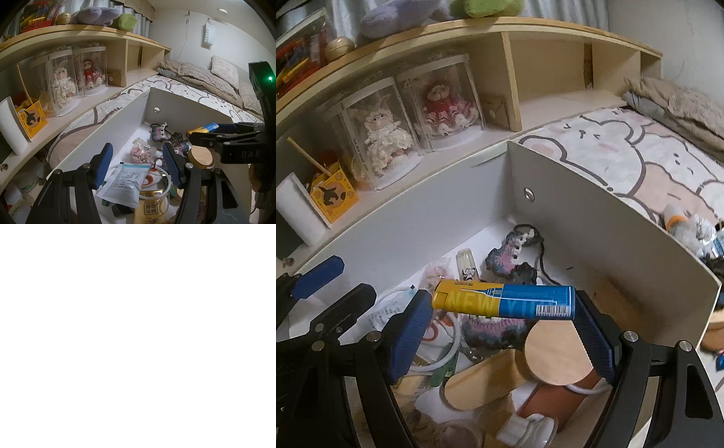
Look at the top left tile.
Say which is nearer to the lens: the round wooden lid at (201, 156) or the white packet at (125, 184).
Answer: white packet
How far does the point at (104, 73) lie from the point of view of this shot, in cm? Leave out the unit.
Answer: 46.3
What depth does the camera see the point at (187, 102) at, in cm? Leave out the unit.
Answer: 26.3
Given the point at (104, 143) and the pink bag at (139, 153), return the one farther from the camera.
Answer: pink bag at (139, 153)
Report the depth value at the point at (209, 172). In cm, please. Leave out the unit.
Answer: 6.4
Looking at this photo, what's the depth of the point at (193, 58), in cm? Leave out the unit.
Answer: 103.7
